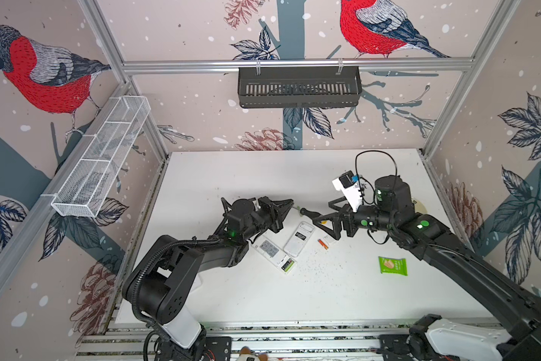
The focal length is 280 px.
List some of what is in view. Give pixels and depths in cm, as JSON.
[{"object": "green snack packet", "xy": [387, 265], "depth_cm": 89.0}]
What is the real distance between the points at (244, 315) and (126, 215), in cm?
56.0
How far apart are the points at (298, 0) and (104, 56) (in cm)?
63.6
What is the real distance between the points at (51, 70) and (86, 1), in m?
0.240
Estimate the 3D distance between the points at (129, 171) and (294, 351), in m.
0.816
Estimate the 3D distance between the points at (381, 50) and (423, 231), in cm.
66.8
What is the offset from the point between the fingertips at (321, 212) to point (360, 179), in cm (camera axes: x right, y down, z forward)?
7.7, -8.8, -9.5
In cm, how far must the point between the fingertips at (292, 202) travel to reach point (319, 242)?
19.6
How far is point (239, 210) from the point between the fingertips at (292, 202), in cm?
21.3
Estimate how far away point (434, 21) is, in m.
0.857
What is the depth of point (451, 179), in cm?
109.6
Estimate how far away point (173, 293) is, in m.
0.456
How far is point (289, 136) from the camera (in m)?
1.217
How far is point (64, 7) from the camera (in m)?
0.732
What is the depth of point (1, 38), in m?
0.571
